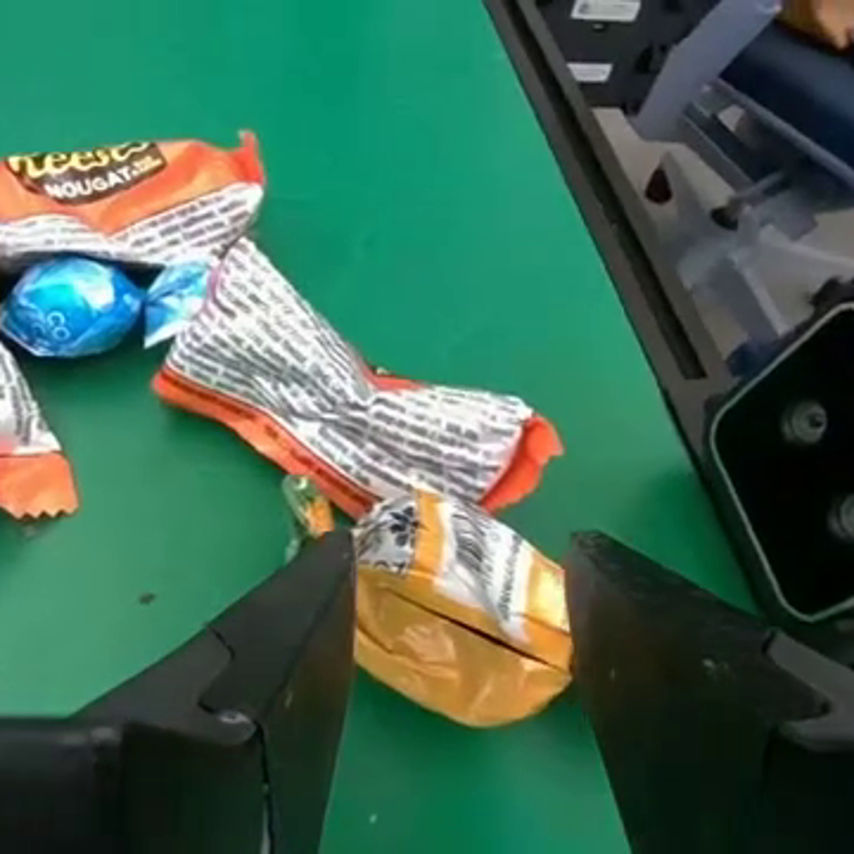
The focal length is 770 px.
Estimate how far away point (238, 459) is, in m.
0.14
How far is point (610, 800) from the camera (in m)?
0.12
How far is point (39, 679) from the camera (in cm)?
11.9
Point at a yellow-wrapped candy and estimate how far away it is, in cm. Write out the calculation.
Pixel: (461, 613)
Endpoints: (463, 506), (463, 724)
Span in pixels = 724 - 506 = 218 px
Physical span ≈ 3.2 cm
Depth = focal length * physical span / span in pixels = 770 * 3.2 / 218 = 11.3 cm
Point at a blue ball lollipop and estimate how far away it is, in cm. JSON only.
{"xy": [69, 304], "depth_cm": 14.0}
